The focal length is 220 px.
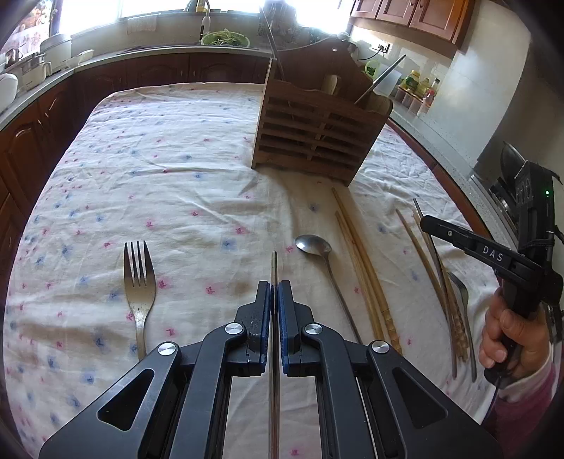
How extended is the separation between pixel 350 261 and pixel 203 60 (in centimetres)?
118.9

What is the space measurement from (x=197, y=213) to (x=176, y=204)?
0.025 metres

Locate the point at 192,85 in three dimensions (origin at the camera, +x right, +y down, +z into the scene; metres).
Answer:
(-0.177, -0.331, 0.389)

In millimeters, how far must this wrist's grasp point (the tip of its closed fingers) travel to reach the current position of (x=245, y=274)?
52

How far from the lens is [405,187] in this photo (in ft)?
1.133

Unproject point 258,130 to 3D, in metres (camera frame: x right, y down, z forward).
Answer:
(-0.015, -0.115, 0.229)

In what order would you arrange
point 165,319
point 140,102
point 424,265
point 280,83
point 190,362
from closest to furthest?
point 190,362, point 165,319, point 280,83, point 424,265, point 140,102

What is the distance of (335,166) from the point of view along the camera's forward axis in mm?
271

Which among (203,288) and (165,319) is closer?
(165,319)

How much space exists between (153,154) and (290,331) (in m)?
0.277

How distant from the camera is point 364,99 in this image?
0.235 m

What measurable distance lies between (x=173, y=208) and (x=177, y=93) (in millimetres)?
346

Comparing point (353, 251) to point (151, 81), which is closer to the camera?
point (353, 251)

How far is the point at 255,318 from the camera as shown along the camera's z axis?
0.266 feet

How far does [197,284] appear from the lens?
0.163 meters

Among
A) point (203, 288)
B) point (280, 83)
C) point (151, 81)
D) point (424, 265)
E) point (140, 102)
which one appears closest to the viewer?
point (203, 288)

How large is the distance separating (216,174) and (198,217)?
0.222 feet

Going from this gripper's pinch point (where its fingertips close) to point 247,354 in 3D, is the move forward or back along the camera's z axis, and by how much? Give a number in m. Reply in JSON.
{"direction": "back", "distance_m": 0.066}

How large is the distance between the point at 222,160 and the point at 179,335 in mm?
210

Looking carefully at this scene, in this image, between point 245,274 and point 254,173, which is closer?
point 245,274

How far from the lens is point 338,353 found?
0.059 m

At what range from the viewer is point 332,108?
0.204 metres

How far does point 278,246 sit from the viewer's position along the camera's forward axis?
20.3 cm

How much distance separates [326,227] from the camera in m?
0.233

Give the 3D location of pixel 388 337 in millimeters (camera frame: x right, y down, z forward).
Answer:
(111, 100, 166)

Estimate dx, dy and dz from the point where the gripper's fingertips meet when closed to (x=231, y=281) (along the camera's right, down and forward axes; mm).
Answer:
(-32, 6, 40)

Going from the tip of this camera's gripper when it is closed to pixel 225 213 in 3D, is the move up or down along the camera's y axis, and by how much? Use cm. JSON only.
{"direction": "up", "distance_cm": 5.3}
